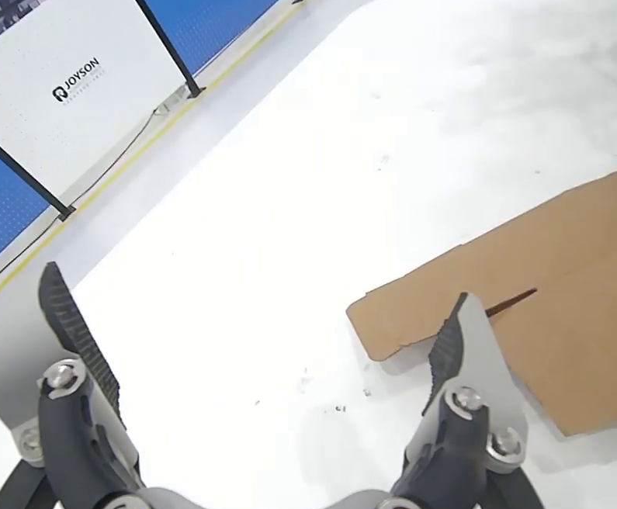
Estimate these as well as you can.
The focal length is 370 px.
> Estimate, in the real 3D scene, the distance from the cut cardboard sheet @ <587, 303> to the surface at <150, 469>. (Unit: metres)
0.321 metres
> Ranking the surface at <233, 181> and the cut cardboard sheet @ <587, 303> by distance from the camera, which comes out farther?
the surface at <233, 181>
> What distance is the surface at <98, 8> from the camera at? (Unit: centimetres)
233.7 centimetres
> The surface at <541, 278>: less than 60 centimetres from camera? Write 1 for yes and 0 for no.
1
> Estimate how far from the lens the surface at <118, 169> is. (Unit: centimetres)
253.5 centimetres
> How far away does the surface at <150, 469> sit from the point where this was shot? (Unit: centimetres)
26.7 centimetres
